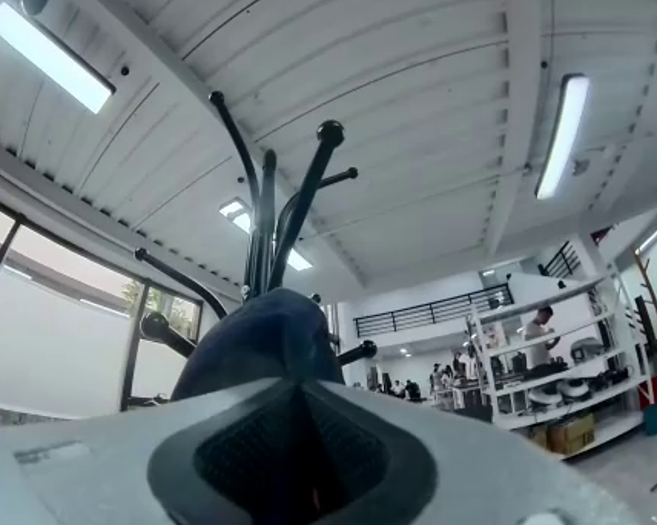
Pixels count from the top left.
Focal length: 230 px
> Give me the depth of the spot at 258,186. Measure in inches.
Looks like 13.0 in.
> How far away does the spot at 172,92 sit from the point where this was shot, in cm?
94.4 cm from the camera.
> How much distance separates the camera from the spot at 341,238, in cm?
Roughly 262.8 cm from the viewpoint.
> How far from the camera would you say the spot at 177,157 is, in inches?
Roughly 57.4 in from the viewpoint.
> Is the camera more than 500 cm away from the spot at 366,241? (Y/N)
N
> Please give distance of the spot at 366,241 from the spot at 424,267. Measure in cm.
Around 112.8 cm, point to point.
